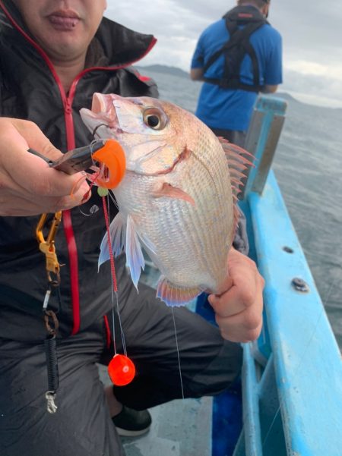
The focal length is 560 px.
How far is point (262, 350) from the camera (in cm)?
143.2
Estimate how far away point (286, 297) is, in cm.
131.8
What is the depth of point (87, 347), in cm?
116.8
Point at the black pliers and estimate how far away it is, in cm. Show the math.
Pixel: (73, 158)
Endpoints: (28, 151), (102, 146)
Apparent size = √((102 - 28)² + (151 - 146)²) = 74 px
True size ≈ 9.9 cm
Depth = focal length × true size / apparent size = 560 × 9.9 / 74 = 74.9 cm
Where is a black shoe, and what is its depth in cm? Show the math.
Pixel: (132, 422)
Endpoints: (114, 422), (151, 420)
Apparent size = √((151 - 114)² + (422 - 420)²) = 37 px
True size ≈ 8.9 cm
Depth = focal length × true size / apparent size = 560 × 8.9 / 37 = 134.7 cm
